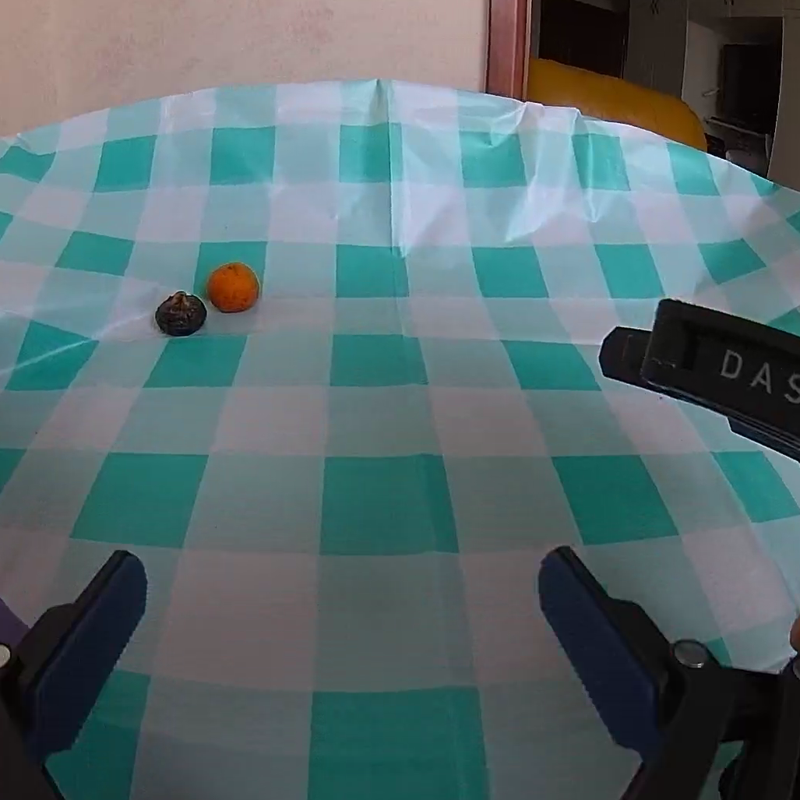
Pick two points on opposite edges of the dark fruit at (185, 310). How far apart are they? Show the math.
Physical span: about 3.5 cm
Edges: (164, 332), (199, 297)
Apparent span = sqrt((199 - 164)^2 + (332 - 297)^2) = 49 px
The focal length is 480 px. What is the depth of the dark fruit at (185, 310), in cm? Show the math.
Distance = focal length * physical span / apparent span = 480 * 3.5 / 49 = 34.3 cm
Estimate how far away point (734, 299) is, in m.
0.301
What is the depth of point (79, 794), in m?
0.106
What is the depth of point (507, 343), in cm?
31.5
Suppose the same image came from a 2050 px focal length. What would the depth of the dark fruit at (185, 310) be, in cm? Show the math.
Distance = focal length * physical span / apparent span = 2050 * 3.5 / 49 = 146.4 cm
